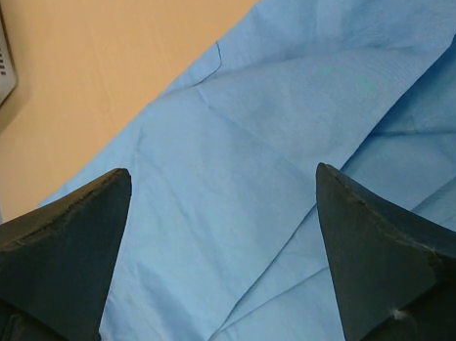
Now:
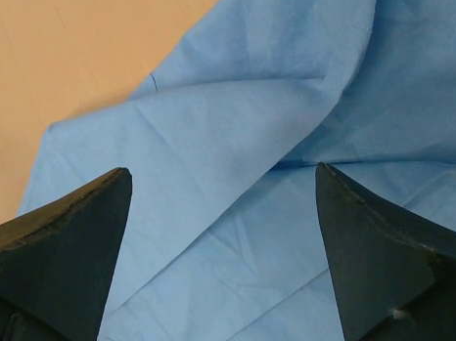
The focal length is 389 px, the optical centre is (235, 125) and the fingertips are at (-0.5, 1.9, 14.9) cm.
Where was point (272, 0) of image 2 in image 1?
out of view
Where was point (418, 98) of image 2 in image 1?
out of view
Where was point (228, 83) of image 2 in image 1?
[294, 50]
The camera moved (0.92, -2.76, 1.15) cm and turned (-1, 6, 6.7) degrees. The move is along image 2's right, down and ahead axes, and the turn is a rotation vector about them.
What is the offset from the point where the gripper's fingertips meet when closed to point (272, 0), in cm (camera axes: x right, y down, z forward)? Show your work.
Match in image 1: out of view, so can't triangulate
Depth ≈ 20.2 cm
Right of the camera = (x - centre x) × depth / focal length = (272 - 235) × 20.2 / 389 = 1.9 cm
Down from the camera = (y - centre y) × depth / focal length = (0 - 125) × 20.2 / 389 = -6.5 cm
From the fingertips = (right, down, depth) - fingertips = (1.9, -6.5, 20.2) - (-0.5, 1.9, 14.9) = (2.4, -8.4, 5.3) cm
Between the fingers? no
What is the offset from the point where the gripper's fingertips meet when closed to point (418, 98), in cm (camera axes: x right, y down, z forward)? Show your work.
Match in image 1: out of view, so can't triangulate
Depth ≈ 17.6 cm
Right of the camera = (x - centre x) × depth / focal length = (418 - 235) × 17.6 / 389 = 8.3 cm
Down from the camera = (y - centre y) × depth / focal length = (98 - 125) × 17.6 / 389 = -1.2 cm
From the fingertips = (right, down, depth) - fingertips = (8.3, -1.2, 17.6) - (-0.5, 1.9, 14.9) = (8.8, -3.1, 2.7) cm
Between the fingers? no
